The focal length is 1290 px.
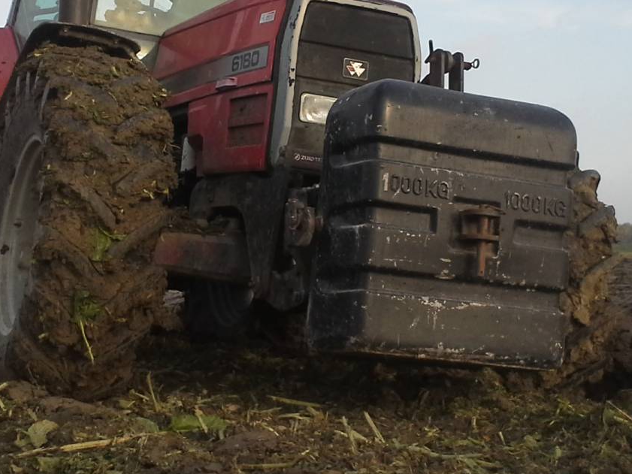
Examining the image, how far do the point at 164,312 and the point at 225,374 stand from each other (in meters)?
0.93

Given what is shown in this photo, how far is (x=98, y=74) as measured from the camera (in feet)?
16.5

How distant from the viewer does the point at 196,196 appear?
227 inches

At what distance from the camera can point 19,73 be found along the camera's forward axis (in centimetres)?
558

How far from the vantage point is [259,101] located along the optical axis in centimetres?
536

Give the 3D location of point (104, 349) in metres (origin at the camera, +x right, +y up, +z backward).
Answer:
(-0.78, -0.41, -4.75)

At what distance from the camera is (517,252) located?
4751mm

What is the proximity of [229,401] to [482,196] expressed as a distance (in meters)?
1.27

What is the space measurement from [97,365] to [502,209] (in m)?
1.59

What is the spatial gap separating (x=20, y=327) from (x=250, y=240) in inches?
39.3

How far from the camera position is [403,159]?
15.0 feet

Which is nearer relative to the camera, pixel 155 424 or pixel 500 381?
pixel 155 424

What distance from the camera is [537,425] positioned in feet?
15.2

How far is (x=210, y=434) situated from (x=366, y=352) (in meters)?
0.61

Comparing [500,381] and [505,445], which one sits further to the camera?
[500,381]

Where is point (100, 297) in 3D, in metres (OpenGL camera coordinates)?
(-0.79, -0.22, -4.69)

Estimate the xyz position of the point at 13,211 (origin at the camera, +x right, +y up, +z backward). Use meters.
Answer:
(-1.33, 0.11, -5.61)

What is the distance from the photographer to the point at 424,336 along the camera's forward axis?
4.56 metres

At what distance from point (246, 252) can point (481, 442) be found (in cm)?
142

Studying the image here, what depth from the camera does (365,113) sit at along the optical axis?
4595 mm

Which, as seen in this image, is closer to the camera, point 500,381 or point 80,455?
point 80,455
